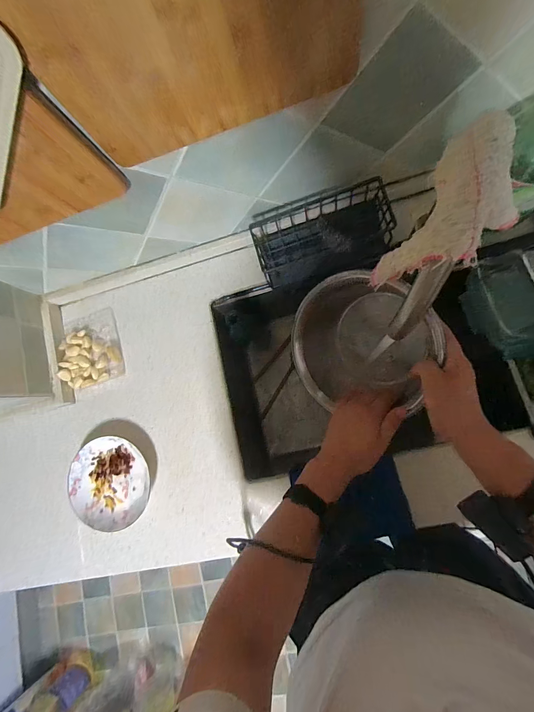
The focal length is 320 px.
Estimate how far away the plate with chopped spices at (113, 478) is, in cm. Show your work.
Endpoints: (109, 436), (109, 532)
True span ≈ 19.0 cm
Span in the image = 532 − 436 = 96 px
Depth = focal length × true span ÷ span in the image = 320 × 19.0 ÷ 96 = 63.3 cm
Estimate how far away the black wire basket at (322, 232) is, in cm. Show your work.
Endpoints: (257, 257), (393, 213)
True span ≈ 26.0 cm
Span in the image = √((393 − 257)² + (257 − 213)²) = 143 px
Depth = focal length × true span ÷ span in the image = 320 × 26.0 ÷ 143 = 58.2 cm
